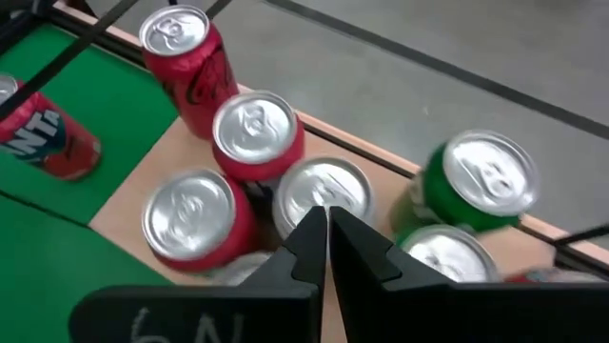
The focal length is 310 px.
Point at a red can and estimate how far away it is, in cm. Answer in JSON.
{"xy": [197, 219], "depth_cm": 17.3}
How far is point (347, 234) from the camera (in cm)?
8.0
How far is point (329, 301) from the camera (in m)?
0.265
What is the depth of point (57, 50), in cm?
45.3
